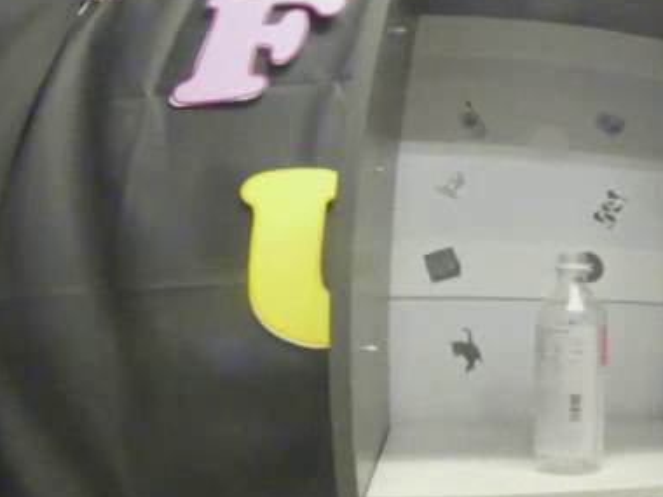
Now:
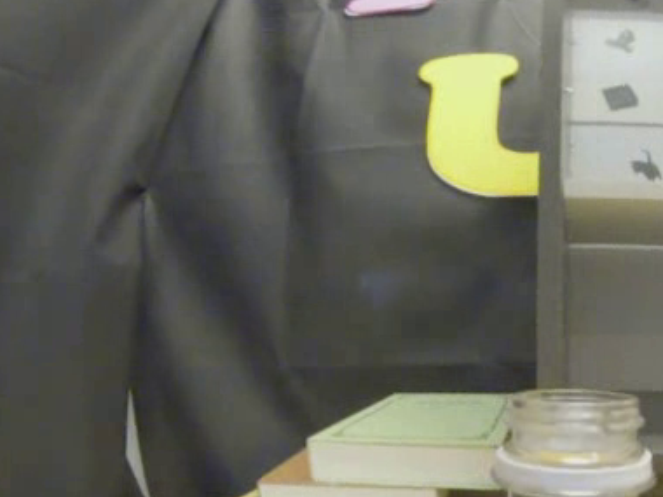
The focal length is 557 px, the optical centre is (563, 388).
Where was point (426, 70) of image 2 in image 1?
[248, 188]
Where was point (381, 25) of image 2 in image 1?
[207, 121]
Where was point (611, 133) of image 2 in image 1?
[429, 311]
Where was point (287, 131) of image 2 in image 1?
[109, 257]
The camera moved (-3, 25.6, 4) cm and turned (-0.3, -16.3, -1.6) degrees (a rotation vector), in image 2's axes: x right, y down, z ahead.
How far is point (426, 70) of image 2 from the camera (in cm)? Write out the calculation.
In image 1: (248, 188)
Lens distortion: too large to triangulate
Depth by eye ≈ 81.8 cm
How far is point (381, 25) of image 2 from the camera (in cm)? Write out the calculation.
In image 1: (207, 121)
Lens distortion: too large to triangulate
Depth by eye ≈ 83.0 cm
